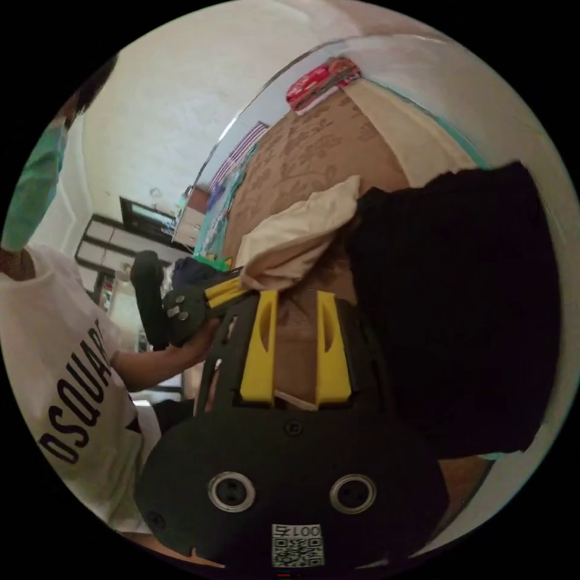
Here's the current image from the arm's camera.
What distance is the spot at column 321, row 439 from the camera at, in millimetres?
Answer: 41mm
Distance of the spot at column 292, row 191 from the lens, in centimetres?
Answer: 58.8cm
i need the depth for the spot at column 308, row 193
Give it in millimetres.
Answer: 502mm
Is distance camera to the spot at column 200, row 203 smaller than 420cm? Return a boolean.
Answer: true
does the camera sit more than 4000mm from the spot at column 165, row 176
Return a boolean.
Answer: false
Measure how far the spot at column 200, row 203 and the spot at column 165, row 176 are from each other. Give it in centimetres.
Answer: 88.2cm
